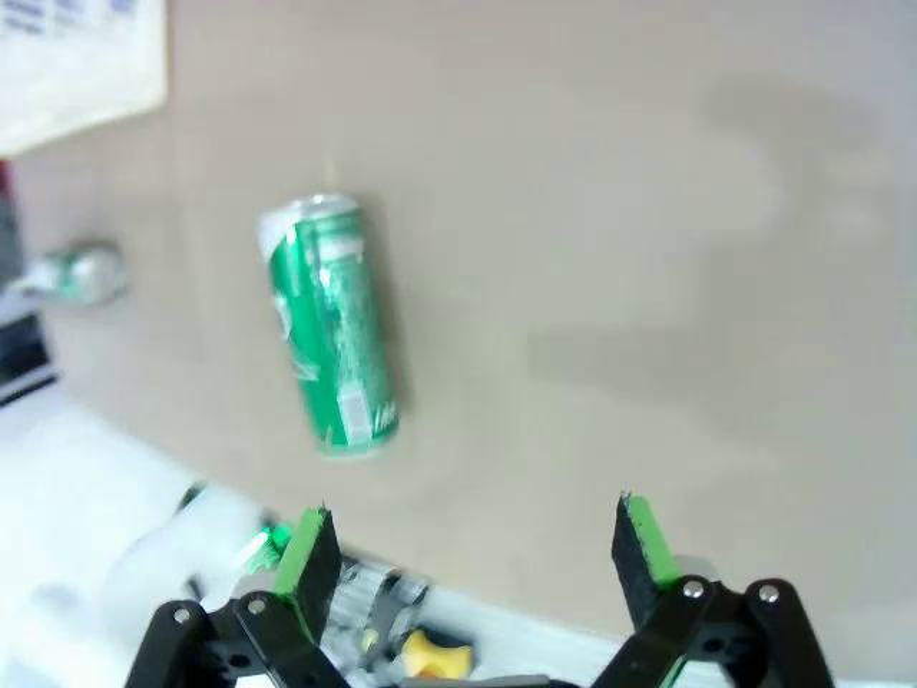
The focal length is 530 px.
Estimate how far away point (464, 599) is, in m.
0.579
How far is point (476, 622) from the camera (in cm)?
58.8
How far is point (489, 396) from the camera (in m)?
0.283
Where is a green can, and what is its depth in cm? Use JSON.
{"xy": [310, 237], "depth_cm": 24.1}
